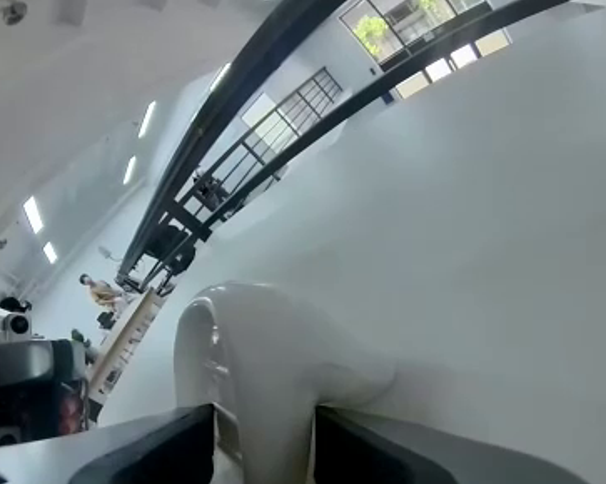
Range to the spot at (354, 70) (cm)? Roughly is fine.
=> Roughly 727 centimeters
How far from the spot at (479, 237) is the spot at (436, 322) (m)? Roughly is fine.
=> Roughly 0.06 meters
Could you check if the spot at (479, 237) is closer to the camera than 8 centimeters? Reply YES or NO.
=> NO
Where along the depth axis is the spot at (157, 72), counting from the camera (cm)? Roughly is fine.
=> Roughly 334 centimeters
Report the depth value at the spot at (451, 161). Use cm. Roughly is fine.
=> Roughly 22 centimeters
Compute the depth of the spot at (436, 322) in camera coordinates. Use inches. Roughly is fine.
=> Roughly 5 inches
